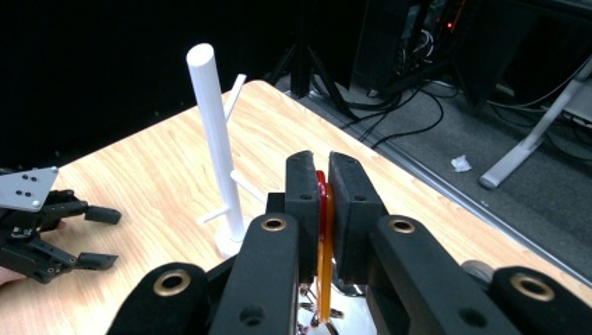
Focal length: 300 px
Input: I'm trying to figure out how much farther back the surface at (138, 179) is than the surface at (306, 176). Any idea, in mm? Roughly is fine.
Output: 381 millimetres.
Input: whether the surface at (246, 117) is farther from the viewer than the surface at (404, 140)
Output: No.
Input: Which is further into the scene, the surface at (525, 253) or the surface at (247, 69)?
Output: The surface at (247, 69).
Input: What's the distance to the surface at (390, 190) from the camera position, in mm? Roughly is fine.
Output: 459 millimetres.
